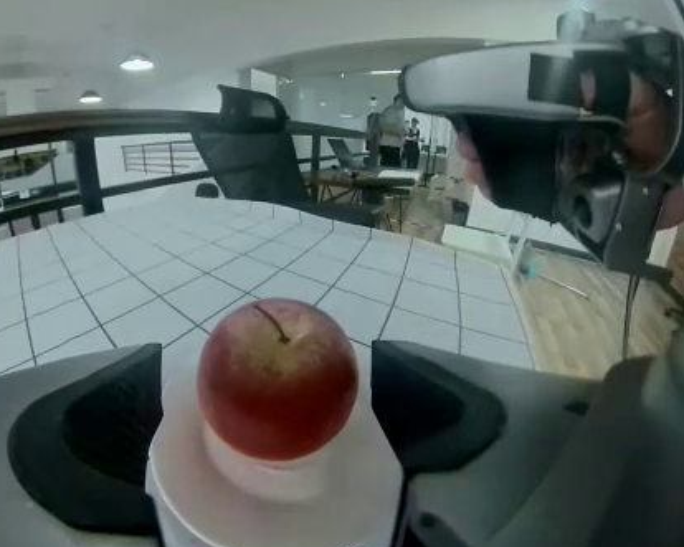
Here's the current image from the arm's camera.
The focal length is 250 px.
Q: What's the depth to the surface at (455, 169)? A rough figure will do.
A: 12 feet
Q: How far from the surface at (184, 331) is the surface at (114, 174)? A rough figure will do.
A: 24 feet
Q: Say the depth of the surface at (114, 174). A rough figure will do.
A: 14 feet
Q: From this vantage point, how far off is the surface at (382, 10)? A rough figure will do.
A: 6 feet
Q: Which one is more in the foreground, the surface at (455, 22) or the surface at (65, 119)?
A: the surface at (65, 119)
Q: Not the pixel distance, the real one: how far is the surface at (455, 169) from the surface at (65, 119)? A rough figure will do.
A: 14 feet
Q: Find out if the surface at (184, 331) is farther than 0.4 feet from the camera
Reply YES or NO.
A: YES
